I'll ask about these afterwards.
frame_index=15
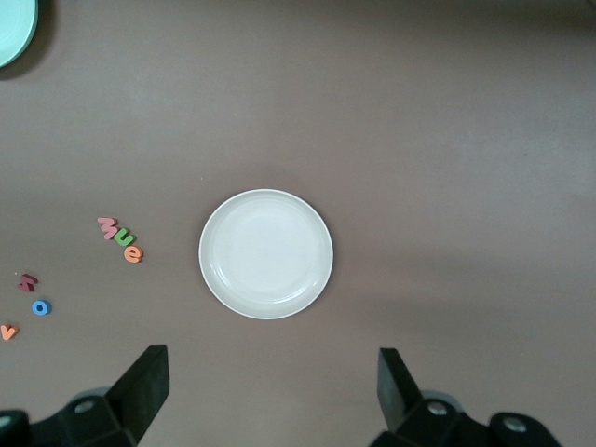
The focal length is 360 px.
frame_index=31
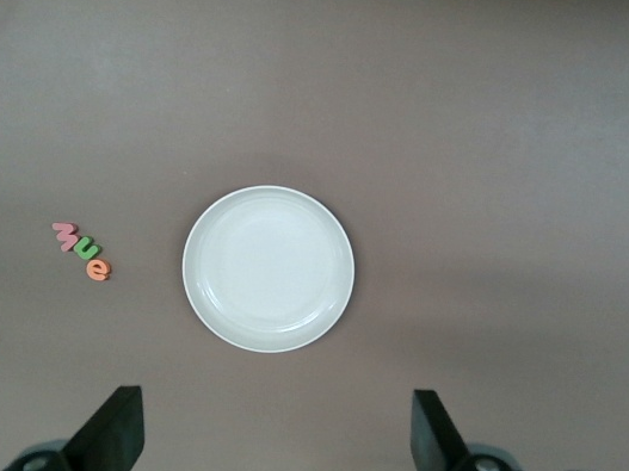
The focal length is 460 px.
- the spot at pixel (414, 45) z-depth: 51 centimeters.
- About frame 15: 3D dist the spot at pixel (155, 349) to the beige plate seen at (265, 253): 41 centimeters.
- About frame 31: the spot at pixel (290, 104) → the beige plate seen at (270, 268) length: 19 centimeters.
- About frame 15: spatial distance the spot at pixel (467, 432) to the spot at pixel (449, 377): 56 centimeters.
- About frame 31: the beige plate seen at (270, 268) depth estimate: 55 centimeters.
